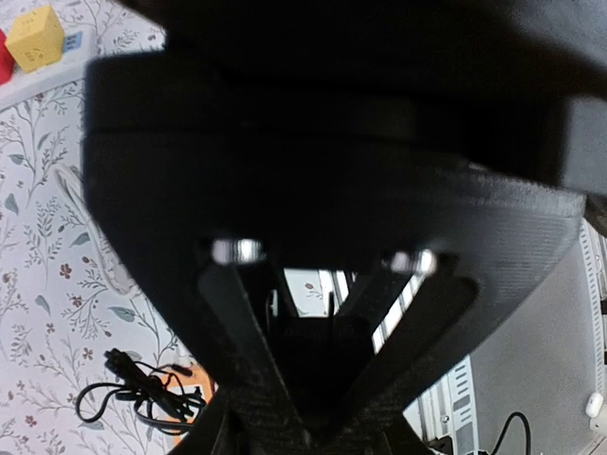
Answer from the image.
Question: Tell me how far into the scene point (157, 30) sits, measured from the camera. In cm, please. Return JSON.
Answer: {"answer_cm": 37.0}

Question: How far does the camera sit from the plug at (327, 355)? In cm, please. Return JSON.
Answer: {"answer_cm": 7.8}

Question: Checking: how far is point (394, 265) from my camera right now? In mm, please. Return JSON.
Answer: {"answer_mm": 37}

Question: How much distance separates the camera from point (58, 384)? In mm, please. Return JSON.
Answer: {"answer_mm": 259}

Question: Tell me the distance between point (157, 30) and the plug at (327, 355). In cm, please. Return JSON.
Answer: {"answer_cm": 47.0}

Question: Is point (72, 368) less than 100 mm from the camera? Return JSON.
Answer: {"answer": false}

